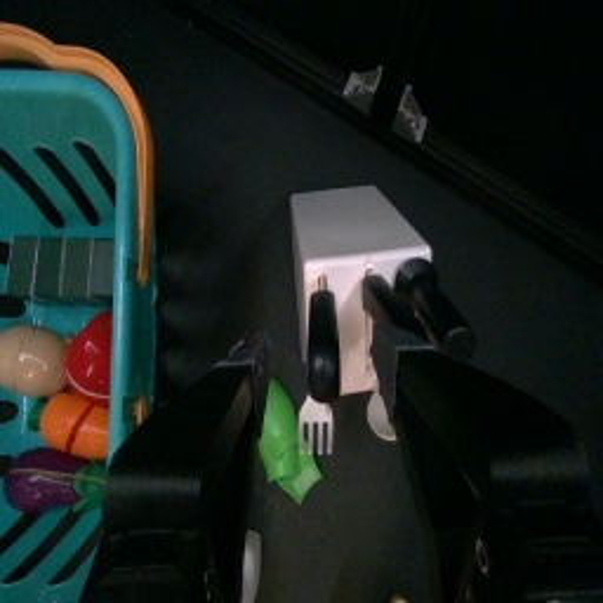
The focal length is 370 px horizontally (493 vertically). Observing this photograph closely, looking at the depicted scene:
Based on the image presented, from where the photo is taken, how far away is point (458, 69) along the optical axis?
10.81 inches

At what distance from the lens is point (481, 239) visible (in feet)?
1.130

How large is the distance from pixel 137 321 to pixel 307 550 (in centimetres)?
20.1

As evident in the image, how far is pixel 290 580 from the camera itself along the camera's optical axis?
0.995ft

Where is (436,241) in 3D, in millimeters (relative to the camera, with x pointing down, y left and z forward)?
(-41, -124, 344)

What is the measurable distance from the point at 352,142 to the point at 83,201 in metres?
0.239

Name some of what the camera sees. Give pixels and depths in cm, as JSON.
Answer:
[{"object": "cleaver", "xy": [354, 267], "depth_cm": 20.0}, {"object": "blue basket", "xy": [71, 118], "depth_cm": 23.1}, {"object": "small white fork", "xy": [314, 422], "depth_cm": 24.4}]

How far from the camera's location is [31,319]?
31.1 centimetres

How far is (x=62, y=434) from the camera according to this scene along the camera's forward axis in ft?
0.904

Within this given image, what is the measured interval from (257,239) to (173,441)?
271 millimetres

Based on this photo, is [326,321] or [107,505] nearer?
[107,505]

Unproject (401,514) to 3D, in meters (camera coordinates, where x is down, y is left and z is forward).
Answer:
(0.136, -0.083, 0.311)

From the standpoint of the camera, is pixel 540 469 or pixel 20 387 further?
pixel 20 387

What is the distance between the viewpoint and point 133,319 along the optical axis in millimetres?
201

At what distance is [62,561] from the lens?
242 millimetres

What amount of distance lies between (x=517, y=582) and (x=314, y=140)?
32.9 centimetres

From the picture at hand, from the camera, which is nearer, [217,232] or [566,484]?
[566,484]

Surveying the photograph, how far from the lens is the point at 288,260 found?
339 mm
